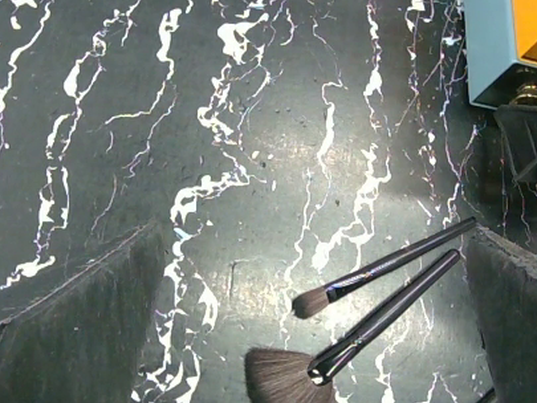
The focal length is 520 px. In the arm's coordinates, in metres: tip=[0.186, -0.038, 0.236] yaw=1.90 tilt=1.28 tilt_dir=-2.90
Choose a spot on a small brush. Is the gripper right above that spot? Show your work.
Small brush: pixel (309, 302)
Going straight down, the gripper lands at: (227, 325)
Error right in the image ≈ 0.055 m
Error up in the image ≈ 0.017 m
Image right, in the arm's axes = (cos(yaw), sin(yaw)) = (cos(1.90), sin(1.90)) = (-0.323, 0.946)
Image up, in the arm's axes = (-sin(yaw), cos(yaw)) = (-0.946, -0.323)
Move = error right * image right + error up * image up = 0.055 * (-0.323, 0.946) + 0.017 * (-0.946, -0.323) = (-0.034, 0.047) m
New position = tip + move = (0.186, -0.038) + (-0.034, 0.047) = (0.152, 0.009) m
Distance to move = sqrt((-0.034)^2 + 0.047^2) = 0.058 m
Lined up (within 0.02 m)? 0.058 >= 0.02, so no
